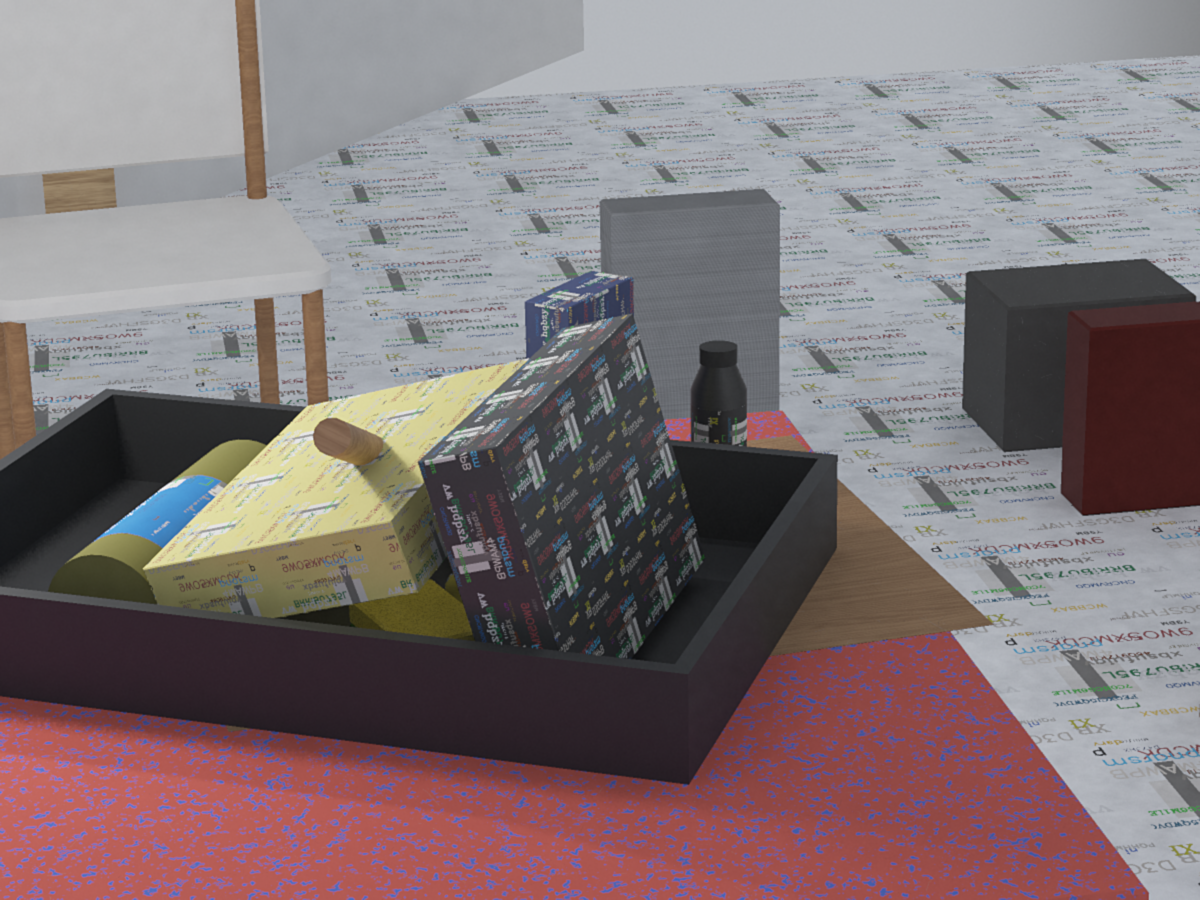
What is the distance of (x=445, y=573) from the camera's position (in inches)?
79.36

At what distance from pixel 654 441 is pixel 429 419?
0.524ft

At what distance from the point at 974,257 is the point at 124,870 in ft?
12.294

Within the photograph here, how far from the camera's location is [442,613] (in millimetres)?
1881

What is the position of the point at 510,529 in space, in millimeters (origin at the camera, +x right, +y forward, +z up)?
(-56, 1708, -49)

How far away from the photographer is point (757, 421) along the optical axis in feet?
7.629

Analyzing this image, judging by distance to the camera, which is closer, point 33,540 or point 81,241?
point 33,540

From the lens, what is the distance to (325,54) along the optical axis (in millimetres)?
5964

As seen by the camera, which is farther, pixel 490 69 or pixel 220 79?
pixel 490 69

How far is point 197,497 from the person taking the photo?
76.03 inches

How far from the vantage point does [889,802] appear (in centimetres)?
167.1

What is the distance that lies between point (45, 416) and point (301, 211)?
4.169ft

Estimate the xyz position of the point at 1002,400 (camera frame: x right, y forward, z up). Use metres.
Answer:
(0.608, 4.152, 0.075)

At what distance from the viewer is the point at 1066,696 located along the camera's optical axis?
3.364m

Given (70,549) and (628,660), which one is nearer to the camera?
(628,660)

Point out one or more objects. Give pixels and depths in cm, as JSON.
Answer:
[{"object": "box", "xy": [324, 511], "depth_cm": 180.3}]

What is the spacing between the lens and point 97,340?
479.1cm

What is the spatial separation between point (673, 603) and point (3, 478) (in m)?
0.508
